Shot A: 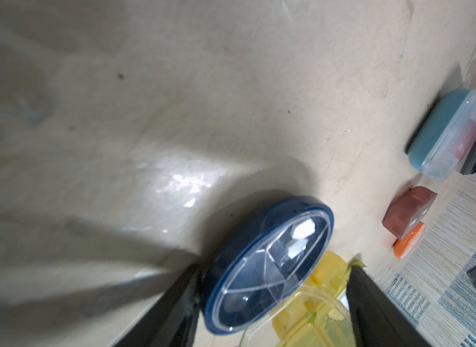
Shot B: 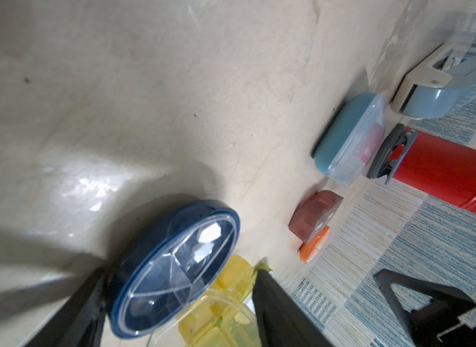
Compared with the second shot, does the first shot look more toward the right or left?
left
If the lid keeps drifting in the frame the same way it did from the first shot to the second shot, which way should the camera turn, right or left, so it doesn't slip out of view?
left
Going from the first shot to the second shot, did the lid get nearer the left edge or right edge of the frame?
left edge
